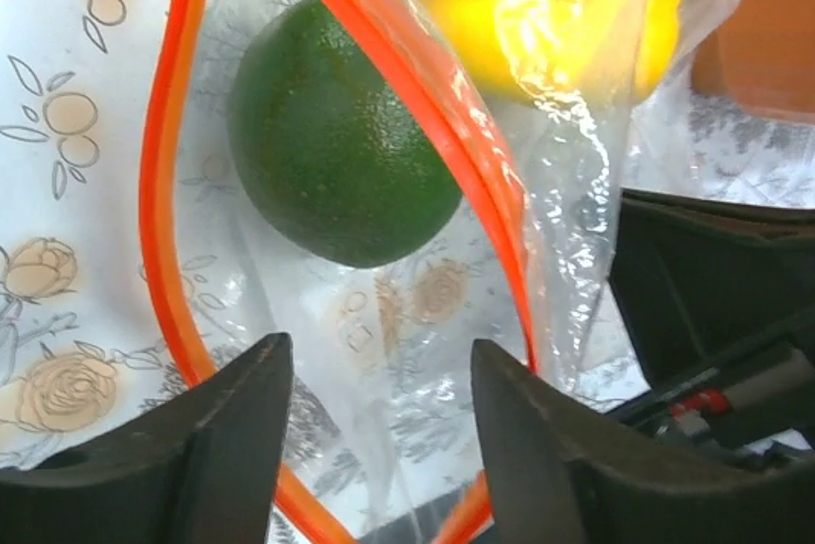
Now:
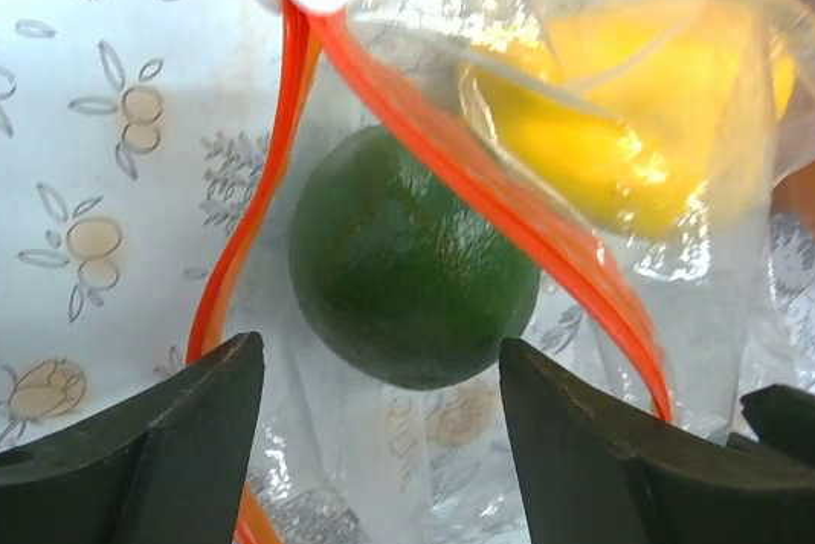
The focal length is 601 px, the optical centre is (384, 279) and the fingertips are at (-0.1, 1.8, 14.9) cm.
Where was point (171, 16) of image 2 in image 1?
out of view
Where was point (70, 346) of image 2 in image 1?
[58, 223]
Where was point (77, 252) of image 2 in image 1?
[55, 128]
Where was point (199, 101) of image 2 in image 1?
out of view
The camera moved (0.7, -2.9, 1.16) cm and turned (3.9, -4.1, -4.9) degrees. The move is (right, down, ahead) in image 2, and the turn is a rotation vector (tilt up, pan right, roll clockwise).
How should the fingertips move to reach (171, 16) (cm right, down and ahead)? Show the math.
Same point in image 1: out of view, so can't triangulate
Estimated depth: about 14.9 cm
Right of the camera = (x - centre x) * depth / focal length = (171 - 384) * 14.9 / 601 = -5.3 cm
Down from the camera = (y - centre y) * depth / focal length = (16 - 279) * 14.9 / 601 = -6.5 cm
Offset = (right, down, depth) - fingertips = (-5.3, -6.5, 14.9) - (-0.1, 1.8, 14.9) = (-5.2, -8.3, 0.0) cm
Would closing now pinch that exact spot? no
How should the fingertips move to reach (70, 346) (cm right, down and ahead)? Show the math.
Same point in image 1: (58, 223)
Lens distortion: small
Corrected for the turn = (58, 223) rotated by (-3.9, 4.1, 4.9) degrees = (117, 241)
Shift in y = 241 - 346 = -105 px
Pixels from centre = 241 - 279 = -38 px
Depth = (focal length * move down - pixels from centre * move ahead) / shift = (601 * (-2.9) - (-38) * 1.16) / (-105) = (-1742.9 - (-44.08)) / (-105) = -1698.82 / (-105) = 16.2 cm
Right of the camera = (x - centre x) * depth / focal length = (70 - 384) * 16.2 / 601 = -8.5 cm
Down from the camera = (y - centre y) * depth / focal length = (346 - 279) * 16.2 / 601 = 1.8 cm
Offset = (right, down, depth) - fingertips = (-8.5, 1.8, 16.2) - (-0.1, 1.8, 14.9) = (-8.4, 0.0, 1.3) cm
Would closing now pinch that exact spot? no
